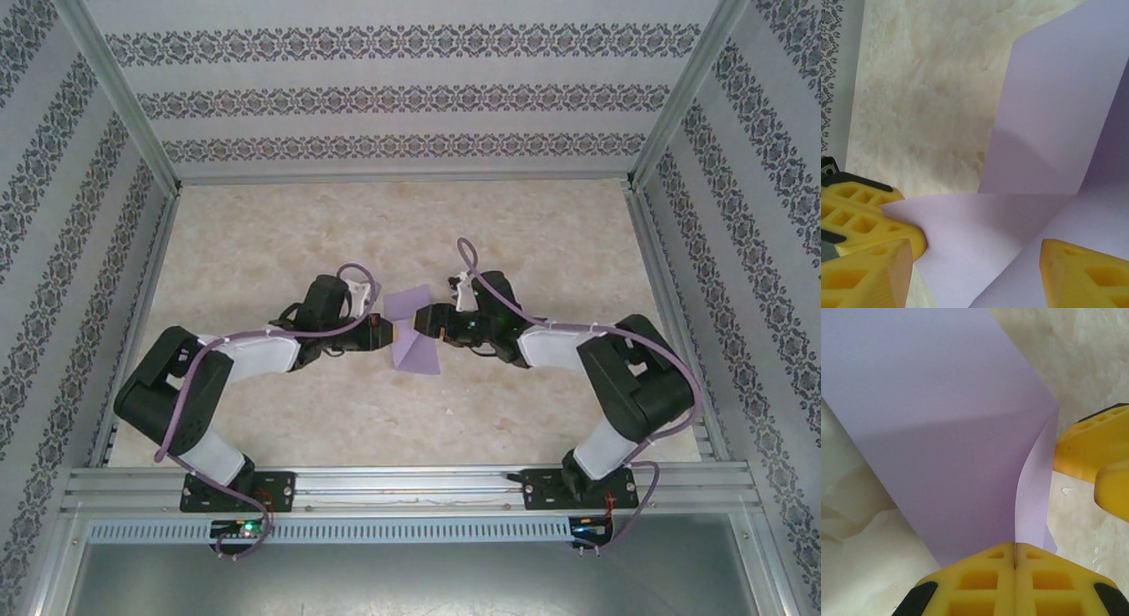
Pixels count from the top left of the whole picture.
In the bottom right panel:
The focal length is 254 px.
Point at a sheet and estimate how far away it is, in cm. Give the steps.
Position in the image: (940, 436)
Edge pixels: (850, 437), (1056, 437)
Apparent size = 1056 - 850 = 206 px
Real size ≈ 10.5 cm
Distance = focal length * real size / apparent size = 254 * 10.5 / 206 = 12.9 cm
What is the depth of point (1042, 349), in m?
0.229
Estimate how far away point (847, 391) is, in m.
0.116
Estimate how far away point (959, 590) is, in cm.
6.2
